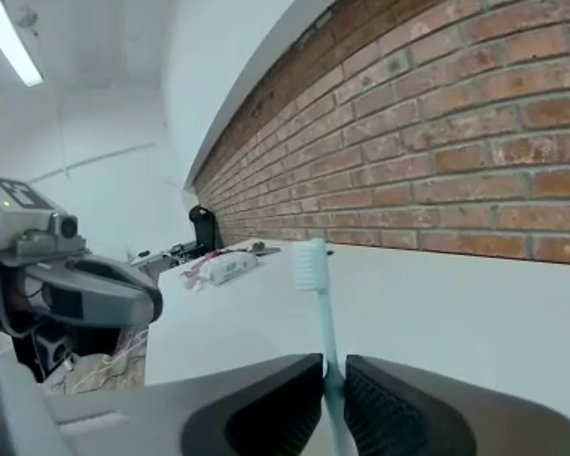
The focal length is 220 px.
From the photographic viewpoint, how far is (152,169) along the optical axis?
2.824 m

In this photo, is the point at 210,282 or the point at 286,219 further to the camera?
the point at 286,219

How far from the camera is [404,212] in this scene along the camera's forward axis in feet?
1.552

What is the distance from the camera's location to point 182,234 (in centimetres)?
296.1

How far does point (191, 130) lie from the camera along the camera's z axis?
155.9cm

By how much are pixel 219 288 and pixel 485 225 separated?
67.3 centimetres

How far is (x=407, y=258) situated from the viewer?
44.6 cm

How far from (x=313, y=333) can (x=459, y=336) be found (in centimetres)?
19.5

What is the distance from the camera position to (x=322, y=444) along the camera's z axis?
13.8cm

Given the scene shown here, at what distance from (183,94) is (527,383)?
2050mm

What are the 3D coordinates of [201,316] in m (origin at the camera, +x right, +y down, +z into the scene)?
(-0.189, 0.191, 0.478)

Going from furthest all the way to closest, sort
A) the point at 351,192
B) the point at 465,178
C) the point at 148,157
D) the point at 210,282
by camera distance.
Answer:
the point at 148,157 → the point at 210,282 → the point at 351,192 → the point at 465,178

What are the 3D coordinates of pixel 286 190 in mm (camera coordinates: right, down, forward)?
(4, -152, 909)

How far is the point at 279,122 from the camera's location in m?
0.823

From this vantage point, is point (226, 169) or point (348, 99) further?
point (226, 169)

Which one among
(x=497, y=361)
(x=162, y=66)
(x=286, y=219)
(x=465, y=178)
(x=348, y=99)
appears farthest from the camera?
(x=162, y=66)

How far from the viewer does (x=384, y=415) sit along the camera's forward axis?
0.198 ft

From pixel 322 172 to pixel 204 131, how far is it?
0.890 meters

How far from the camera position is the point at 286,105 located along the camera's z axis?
75.3 cm

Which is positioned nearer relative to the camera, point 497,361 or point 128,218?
point 497,361

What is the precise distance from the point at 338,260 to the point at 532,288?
0.431 m

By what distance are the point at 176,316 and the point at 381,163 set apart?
2.009 ft

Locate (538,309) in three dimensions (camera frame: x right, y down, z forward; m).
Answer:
(0.305, 0.097, 0.158)
